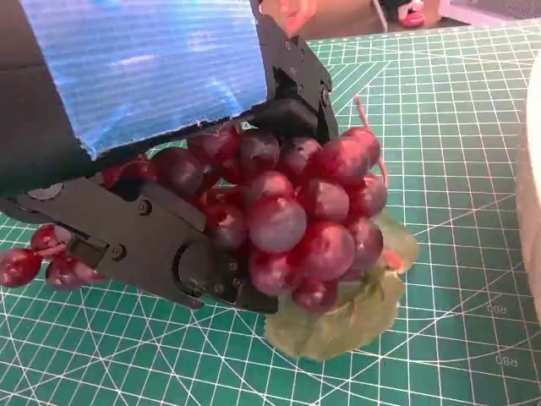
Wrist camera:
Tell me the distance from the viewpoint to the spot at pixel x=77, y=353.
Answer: Roughly 14 centimeters
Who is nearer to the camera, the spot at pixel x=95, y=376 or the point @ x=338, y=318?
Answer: The point @ x=338, y=318
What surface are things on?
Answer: A green cutting mat with white grid lines
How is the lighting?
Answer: Bright, with shiny highlights
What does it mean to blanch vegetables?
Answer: Boil them briefly, then cool in ice water
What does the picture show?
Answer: A black robotic gripper is at a bunch of red grapes with a pale green leaf beneath it, on a green gridded mat.
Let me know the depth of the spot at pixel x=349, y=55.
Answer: Roughly 22 centimeters
